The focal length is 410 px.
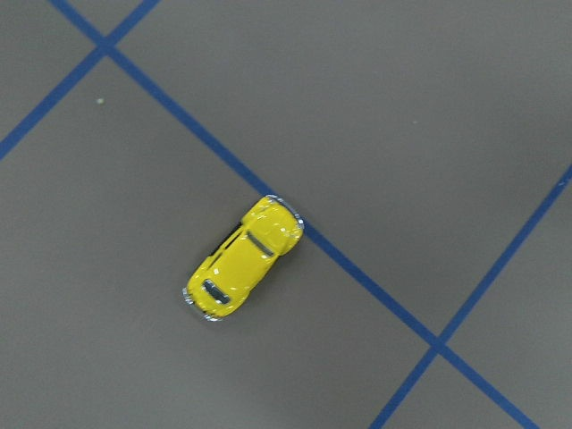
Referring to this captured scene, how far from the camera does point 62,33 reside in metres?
0.338

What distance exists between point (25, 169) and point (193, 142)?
135 mm

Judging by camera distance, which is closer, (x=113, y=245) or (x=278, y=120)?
(x=113, y=245)

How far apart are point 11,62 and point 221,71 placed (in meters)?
0.167

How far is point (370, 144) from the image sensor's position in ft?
1.247

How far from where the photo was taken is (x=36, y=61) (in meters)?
0.335

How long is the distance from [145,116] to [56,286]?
0.515 feet

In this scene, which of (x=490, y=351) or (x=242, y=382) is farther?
(x=490, y=351)

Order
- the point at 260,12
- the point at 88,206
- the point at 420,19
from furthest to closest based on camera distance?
the point at 420,19 > the point at 260,12 > the point at 88,206

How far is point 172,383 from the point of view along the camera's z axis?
13.84 inches

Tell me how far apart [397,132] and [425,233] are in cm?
9.8

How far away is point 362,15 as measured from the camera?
379 millimetres

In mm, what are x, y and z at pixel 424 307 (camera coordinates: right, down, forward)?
(129, 86, 388)

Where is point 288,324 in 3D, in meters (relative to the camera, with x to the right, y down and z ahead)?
(0.002, 0.096, 0.367)

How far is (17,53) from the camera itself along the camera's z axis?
33.2 centimetres

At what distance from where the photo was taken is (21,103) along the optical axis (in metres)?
0.333

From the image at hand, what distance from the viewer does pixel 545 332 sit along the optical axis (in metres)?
0.409

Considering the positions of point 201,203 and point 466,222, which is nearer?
point 201,203

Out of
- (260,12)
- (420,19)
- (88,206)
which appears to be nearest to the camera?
(88,206)

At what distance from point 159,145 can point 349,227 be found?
0.181 metres

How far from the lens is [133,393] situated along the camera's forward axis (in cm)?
34.6

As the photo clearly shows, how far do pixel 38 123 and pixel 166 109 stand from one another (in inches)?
4.00

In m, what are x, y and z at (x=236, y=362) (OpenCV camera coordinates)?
(-0.043, 0.127, 0.360)
